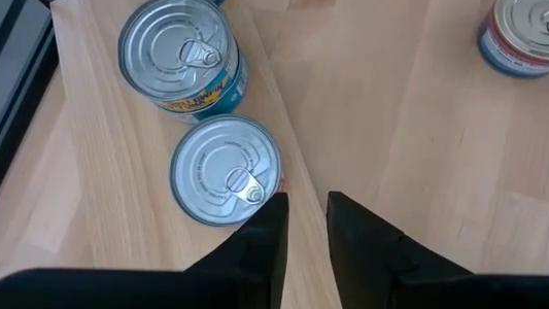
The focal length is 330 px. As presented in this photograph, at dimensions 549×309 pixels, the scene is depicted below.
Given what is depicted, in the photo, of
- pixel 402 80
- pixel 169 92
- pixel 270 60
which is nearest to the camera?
pixel 169 92

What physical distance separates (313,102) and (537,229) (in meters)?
0.221

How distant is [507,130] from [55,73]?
47.0cm

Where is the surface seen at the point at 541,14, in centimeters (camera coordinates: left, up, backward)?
(-22.3, 11.7, -27.3)

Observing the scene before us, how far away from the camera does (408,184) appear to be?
0.981 feet

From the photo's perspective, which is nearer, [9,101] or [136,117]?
[136,117]

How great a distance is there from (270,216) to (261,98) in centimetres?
21.6

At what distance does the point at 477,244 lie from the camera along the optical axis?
0.918 ft

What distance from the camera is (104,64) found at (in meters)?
0.321

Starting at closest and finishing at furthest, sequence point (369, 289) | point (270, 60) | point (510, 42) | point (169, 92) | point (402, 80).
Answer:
point (369, 289) < point (169, 92) < point (510, 42) < point (402, 80) < point (270, 60)

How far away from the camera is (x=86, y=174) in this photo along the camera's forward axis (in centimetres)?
30.1

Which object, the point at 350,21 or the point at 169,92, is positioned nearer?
the point at 169,92

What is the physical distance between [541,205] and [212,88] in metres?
0.288

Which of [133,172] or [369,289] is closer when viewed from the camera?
[369,289]

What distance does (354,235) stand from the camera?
0.254 ft

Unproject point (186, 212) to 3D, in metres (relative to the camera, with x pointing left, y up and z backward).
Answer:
(0.065, -0.043, -0.247)

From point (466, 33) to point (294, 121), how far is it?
0.617 feet

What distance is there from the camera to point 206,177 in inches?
9.93

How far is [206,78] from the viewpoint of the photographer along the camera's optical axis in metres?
0.235

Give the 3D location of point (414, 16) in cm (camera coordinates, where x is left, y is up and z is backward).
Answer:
(-14.1, 13.9, -33.2)

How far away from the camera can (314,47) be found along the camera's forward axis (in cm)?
34.2

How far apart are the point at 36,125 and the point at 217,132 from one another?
0.245 meters

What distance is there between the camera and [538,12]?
27.4 cm
